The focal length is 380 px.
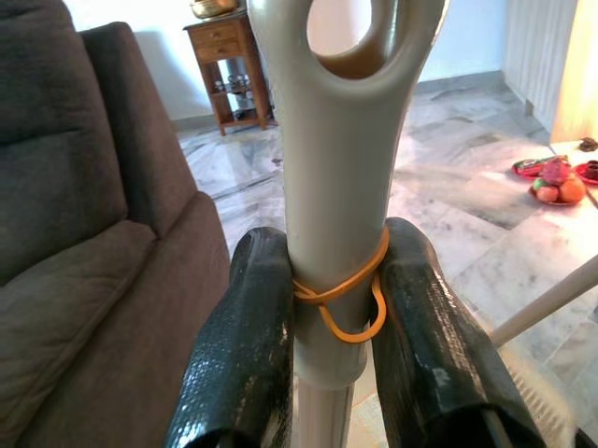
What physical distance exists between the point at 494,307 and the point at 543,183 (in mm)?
577

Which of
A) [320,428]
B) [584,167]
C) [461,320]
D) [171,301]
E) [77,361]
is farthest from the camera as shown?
[584,167]

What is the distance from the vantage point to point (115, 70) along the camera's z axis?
0.765 metres

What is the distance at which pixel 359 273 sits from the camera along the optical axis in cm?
7.6

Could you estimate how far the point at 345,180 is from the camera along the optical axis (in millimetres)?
66

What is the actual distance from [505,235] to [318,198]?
1349 millimetres

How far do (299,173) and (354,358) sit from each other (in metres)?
0.054

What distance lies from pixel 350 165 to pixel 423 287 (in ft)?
0.079

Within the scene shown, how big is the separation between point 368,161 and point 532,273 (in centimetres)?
123.1

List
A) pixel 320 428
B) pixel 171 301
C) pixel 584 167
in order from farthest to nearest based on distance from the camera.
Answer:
pixel 584 167, pixel 171 301, pixel 320 428

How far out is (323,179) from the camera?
0.066 metres

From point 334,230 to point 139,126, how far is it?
0.820m

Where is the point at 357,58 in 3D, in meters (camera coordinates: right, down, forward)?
(0.009, -0.029, 0.066)

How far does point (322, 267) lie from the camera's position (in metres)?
0.076

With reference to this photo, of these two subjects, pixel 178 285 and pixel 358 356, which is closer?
pixel 358 356

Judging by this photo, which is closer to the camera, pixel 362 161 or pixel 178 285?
pixel 362 161

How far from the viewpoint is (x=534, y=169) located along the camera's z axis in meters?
1.435

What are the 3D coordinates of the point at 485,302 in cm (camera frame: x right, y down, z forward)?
(50.1, 22.1, 104.3)

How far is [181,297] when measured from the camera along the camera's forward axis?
80.3 cm

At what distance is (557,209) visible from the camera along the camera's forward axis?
1296mm

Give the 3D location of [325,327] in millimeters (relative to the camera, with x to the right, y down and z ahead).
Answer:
(5, 24, 86)

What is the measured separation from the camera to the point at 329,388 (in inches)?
4.20

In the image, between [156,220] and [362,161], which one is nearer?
[362,161]
